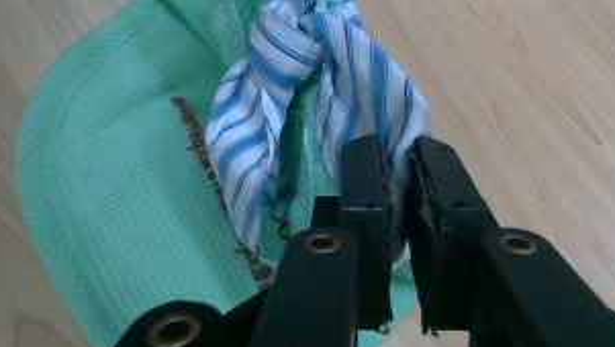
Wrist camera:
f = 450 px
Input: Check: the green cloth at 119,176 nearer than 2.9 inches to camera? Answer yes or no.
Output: No
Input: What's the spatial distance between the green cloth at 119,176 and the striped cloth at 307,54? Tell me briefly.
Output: approx 4.5 inches
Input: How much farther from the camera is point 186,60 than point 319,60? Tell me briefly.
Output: Something like 4.2 inches.
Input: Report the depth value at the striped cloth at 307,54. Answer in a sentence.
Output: That's 3.7 inches.
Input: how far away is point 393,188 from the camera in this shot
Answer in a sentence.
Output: The depth is 3.4 inches.
